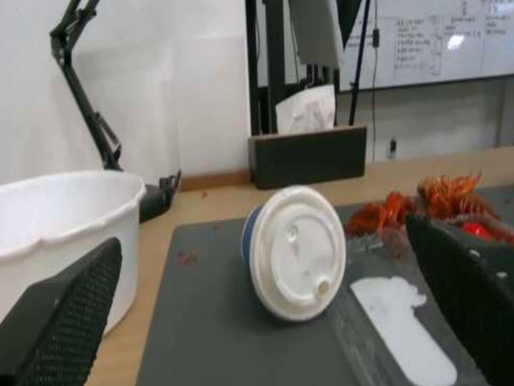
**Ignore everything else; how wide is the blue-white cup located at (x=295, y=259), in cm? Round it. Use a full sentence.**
Side to side, the width of the blue-white cup located at (x=295, y=259) is about 9 cm.

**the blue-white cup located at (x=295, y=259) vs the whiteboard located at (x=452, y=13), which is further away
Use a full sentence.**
Of the blue-white cup located at (x=295, y=259) and the whiteboard located at (x=452, y=13), the camera is farther from the whiteboard.

